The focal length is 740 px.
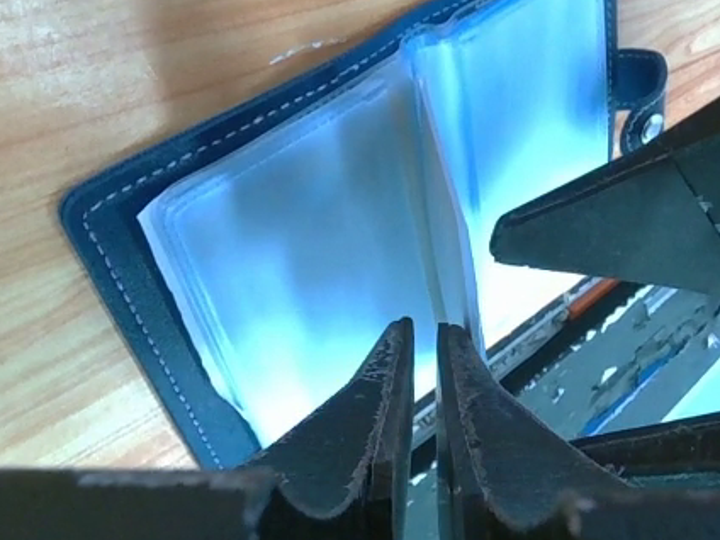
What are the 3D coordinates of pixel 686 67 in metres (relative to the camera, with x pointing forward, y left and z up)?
(0.257, -0.120, 0.075)

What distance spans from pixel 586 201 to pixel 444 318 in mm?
61

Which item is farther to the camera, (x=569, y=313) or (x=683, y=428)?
(x=569, y=313)

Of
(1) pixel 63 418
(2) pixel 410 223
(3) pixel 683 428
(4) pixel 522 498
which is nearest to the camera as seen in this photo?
(4) pixel 522 498

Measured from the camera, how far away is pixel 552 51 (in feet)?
0.620

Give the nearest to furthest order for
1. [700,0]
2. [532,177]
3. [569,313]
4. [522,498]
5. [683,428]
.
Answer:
[522,498] < [683,428] < [532,177] < [700,0] < [569,313]

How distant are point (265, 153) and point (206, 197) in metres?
0.015

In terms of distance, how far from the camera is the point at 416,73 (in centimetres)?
16.3

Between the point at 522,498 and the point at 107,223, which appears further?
the point at 107,223

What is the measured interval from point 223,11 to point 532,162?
4.08 inches

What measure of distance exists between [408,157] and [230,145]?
4.9 centimetres

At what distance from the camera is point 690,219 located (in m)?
0.166

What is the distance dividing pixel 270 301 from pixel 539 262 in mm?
67

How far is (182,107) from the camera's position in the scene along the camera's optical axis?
0.438 feet

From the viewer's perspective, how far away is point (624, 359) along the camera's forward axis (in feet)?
1.094

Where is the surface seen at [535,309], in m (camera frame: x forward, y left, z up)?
(0.257, -0.063, -0.014)

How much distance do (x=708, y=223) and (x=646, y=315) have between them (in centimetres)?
17.6

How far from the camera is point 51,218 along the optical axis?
12.6 cm

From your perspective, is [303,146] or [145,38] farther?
[303,146]

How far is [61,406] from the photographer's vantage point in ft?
0.471

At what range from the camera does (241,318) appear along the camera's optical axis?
0.159 meters

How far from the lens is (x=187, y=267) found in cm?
14.5

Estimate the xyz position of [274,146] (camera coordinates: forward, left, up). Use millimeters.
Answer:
(148, 17, 25)
